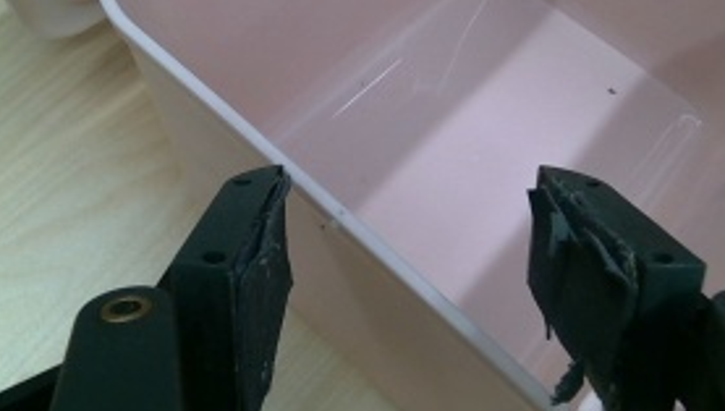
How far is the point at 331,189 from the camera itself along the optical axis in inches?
9.45

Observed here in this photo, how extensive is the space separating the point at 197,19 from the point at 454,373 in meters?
0.131

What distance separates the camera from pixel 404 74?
26.7 centimetres

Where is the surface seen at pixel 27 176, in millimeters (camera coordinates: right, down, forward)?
(-138, -12, 233)

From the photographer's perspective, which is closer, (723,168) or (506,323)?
(506,323)

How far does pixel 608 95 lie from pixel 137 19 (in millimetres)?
219

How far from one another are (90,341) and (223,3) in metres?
0.141

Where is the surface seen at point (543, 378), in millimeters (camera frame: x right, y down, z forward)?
(69, 65, 217)

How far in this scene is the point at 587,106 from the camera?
10.63 inches

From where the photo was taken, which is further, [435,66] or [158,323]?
[435,66]

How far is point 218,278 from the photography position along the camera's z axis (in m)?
0.071

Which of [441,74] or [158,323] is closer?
[158,323]

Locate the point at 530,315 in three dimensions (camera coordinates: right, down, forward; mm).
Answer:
(67, 44, 227)

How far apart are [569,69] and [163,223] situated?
0.665 ft

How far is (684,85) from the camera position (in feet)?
0.882

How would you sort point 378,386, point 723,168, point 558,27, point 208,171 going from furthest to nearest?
point 558,27, point 723,168, point 378,386, point 208,171

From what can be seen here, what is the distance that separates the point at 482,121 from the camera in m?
0.261

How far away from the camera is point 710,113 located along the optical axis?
26.6cm

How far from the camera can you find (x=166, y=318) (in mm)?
67

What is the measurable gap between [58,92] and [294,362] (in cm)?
15.8

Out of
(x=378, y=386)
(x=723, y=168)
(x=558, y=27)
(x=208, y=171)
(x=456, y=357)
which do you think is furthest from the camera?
(x=558, y=27)

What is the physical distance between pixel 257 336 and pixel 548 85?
9.14 inches

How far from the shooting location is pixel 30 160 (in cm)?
23.6
